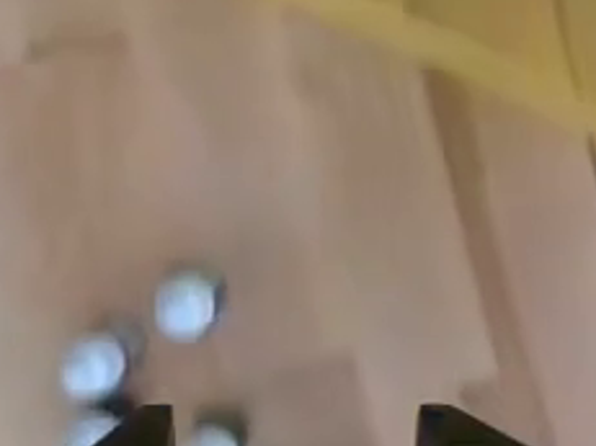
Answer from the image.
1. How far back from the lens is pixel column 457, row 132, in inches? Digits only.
10.8
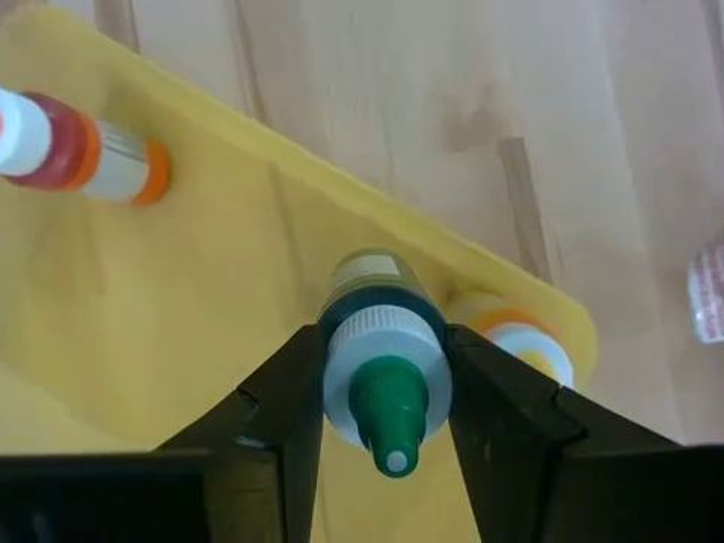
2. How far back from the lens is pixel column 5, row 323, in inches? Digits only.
10.2
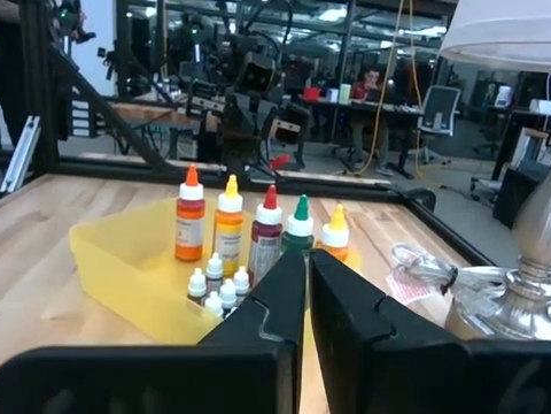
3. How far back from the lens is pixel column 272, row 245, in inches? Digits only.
16.1
